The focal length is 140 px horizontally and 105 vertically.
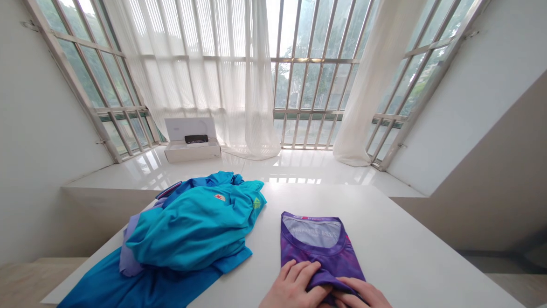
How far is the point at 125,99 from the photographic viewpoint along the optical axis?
3.078 ft

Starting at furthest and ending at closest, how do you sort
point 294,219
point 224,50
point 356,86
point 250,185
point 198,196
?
1. point 356,86
2. point 224,50
3. point 250,185
4. point 294,219
5. point 198,196

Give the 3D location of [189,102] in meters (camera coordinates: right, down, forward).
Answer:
(-0.642, -0.512, 1.044)

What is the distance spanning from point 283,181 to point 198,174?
948 millimetres

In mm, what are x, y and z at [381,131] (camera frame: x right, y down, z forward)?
(721, -200, 1020)

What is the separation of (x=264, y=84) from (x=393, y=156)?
1012 mm

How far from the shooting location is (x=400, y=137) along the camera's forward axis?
2.871 feet

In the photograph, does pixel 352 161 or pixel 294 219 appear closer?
pixel 294 219

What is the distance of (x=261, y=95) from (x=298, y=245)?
1.07 m

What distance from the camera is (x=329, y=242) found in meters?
0.40

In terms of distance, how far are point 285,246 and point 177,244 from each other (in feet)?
0.84

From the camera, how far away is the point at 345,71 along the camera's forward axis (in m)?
1.02

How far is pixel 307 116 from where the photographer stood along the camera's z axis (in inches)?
45.78

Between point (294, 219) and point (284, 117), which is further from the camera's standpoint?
point (284, 117)

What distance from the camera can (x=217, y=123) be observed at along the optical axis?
1.14 meters

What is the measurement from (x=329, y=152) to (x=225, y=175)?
3.111 ft

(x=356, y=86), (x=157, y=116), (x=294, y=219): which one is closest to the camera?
(x=294, y=219)

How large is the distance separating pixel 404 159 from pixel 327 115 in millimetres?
640

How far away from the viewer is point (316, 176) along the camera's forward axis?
4.866 feet

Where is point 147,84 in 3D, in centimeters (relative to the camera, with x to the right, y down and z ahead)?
(-88.0, -64.1, 93.2)

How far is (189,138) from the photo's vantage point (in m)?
1.10

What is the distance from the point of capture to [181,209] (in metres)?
0.36
